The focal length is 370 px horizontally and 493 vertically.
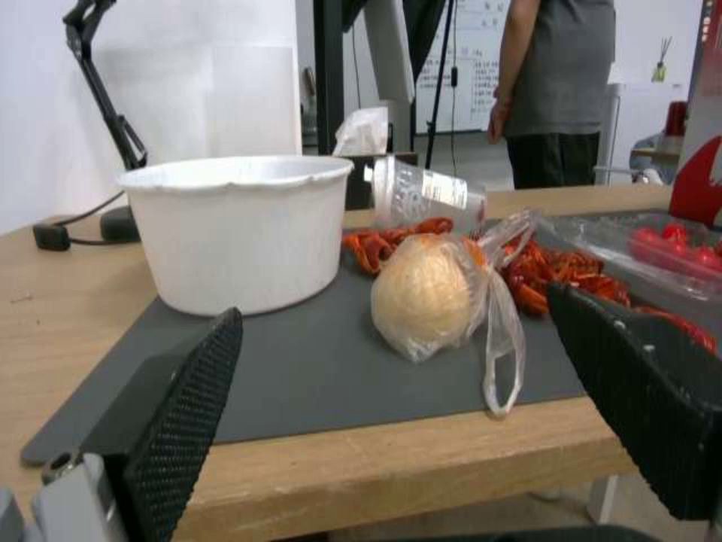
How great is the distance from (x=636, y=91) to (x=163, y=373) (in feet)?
11.451

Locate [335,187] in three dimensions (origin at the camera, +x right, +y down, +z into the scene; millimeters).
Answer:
(-24, -63, 353)

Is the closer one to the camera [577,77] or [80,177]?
[80,177]

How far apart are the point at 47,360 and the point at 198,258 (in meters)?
0.134

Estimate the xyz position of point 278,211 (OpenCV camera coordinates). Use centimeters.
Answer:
(-7.1, -4.1, 32.1)

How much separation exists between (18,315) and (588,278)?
0.555m

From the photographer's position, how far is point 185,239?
12.50 inches

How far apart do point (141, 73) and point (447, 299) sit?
0.725 metres

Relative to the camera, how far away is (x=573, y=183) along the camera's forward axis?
1.319 m

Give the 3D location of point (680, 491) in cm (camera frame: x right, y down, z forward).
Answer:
(6.5, 3.3, 7.4)

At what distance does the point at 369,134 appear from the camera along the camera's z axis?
0.735 meters

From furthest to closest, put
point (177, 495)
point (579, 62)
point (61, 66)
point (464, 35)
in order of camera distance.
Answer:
point (464, 35) > point (579, 62) > point (61, 66) > point (177, 495)

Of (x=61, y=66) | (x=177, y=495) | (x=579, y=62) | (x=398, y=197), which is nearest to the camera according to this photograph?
(x=177, y=495)

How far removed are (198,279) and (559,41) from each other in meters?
1.314

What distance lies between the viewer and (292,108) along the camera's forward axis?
2.450 ft

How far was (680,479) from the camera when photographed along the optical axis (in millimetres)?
73

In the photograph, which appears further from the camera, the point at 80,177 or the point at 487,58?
the point at 487,58

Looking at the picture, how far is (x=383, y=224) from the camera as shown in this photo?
0.497 metres

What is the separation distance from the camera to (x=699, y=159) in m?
0.569

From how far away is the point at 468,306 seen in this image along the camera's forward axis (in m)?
0.287

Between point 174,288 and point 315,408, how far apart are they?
0.616 feet

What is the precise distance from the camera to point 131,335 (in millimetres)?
323
